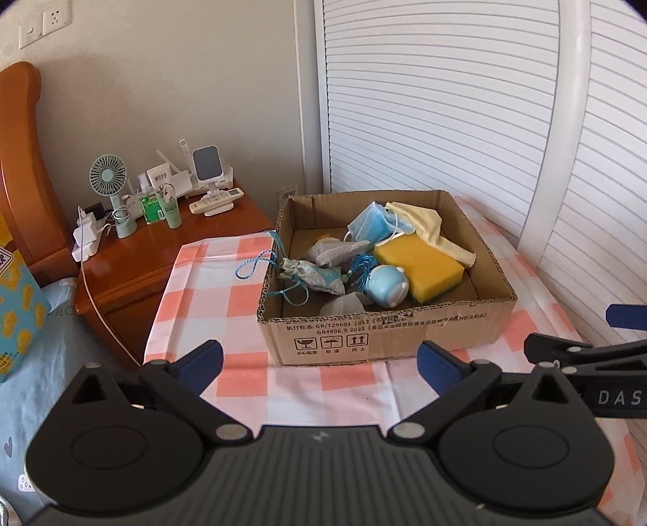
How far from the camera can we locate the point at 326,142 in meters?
0.967

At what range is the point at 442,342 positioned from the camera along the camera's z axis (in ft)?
0.941

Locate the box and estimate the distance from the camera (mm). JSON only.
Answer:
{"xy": [387, 336], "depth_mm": 274}

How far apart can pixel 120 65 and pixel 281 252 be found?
0.764m

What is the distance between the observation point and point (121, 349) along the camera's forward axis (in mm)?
569

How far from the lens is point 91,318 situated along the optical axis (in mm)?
494

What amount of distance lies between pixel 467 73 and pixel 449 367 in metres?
0.559

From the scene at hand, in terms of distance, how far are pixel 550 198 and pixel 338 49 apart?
2.287 ft

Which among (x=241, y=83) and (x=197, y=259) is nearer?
(x=197, y=259)

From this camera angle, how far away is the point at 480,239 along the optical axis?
1.091 feet

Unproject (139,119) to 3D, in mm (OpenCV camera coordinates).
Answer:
(-520, -435, 669)

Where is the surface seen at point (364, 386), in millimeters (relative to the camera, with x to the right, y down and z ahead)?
(44, 115, 287)

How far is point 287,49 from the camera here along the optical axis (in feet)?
2.485

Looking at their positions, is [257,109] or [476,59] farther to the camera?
[257,109]

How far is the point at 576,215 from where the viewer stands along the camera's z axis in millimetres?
322

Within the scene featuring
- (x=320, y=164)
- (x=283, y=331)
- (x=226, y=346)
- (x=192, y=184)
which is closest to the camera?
(x=283, y=331)

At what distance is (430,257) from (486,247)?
71mm

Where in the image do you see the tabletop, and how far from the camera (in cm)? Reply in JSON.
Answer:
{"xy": [323, 388], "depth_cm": 28.9}

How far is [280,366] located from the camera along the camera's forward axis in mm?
308
